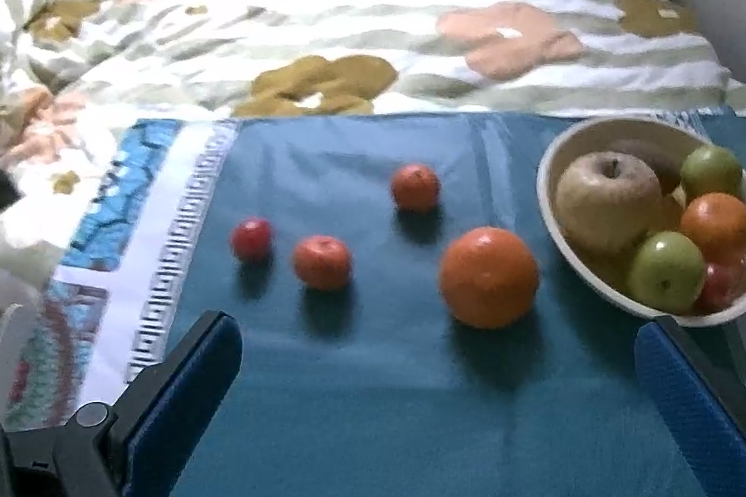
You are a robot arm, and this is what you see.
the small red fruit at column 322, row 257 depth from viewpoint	28.4 cm
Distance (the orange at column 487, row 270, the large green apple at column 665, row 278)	11.0 cm
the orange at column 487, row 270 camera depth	26.0 cm
